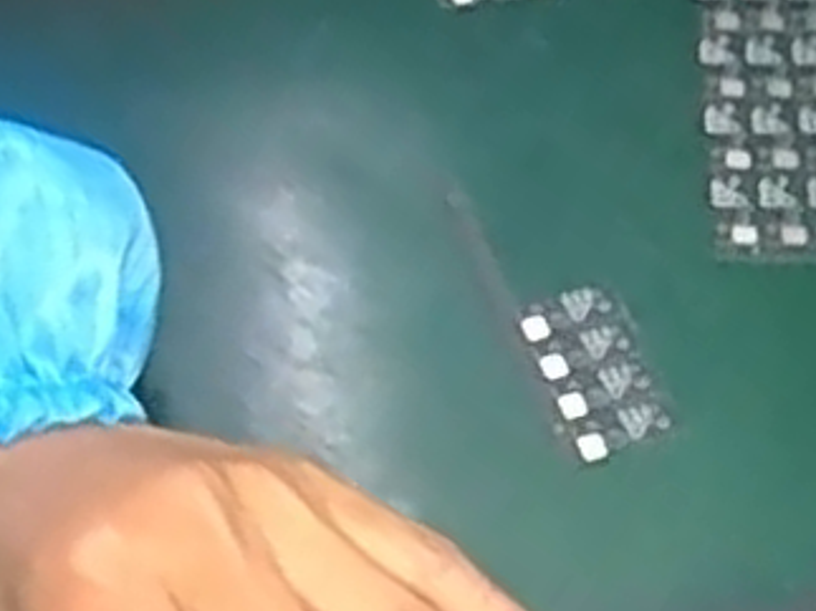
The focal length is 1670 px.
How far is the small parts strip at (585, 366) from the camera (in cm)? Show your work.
Edges: (561, 292), (628, 449)
Physical span ≈ 4.0 cm
Apparent span = √((628 - 561)² + (449 - 292)²) = 171 px
Distance from the camera = focal length · physical span / apparent span = 1670 · 4.0 / 171 = 39.1 cm
